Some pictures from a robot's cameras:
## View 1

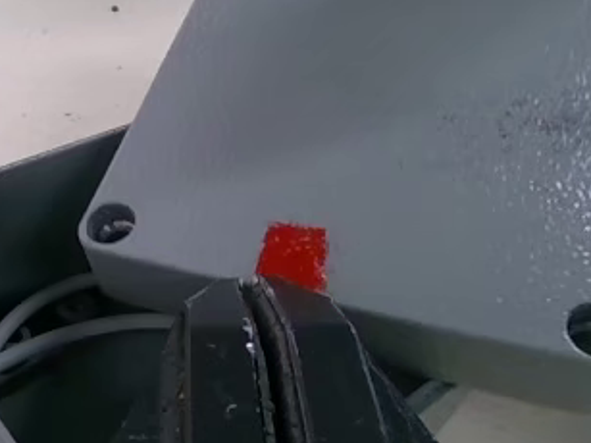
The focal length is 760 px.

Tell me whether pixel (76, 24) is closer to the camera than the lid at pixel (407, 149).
no
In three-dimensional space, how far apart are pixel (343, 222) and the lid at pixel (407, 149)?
about 1.6 cm
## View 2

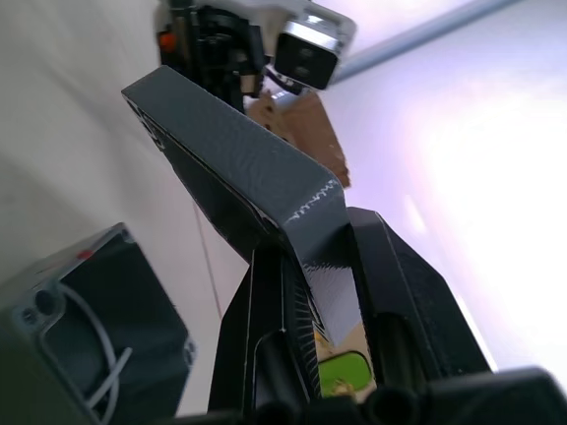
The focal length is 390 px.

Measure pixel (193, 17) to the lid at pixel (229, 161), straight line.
about 14.6 cm
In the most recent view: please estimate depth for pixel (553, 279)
about 75.0 cm
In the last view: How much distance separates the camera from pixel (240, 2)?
about 19.2 cm
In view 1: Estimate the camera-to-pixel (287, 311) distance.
about 9.1 cm
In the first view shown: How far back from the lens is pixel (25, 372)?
about 12.3 cm
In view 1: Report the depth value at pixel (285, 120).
about 12.0 cm
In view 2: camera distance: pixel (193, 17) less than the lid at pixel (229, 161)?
no
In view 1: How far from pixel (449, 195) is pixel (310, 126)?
about 2.3 cm
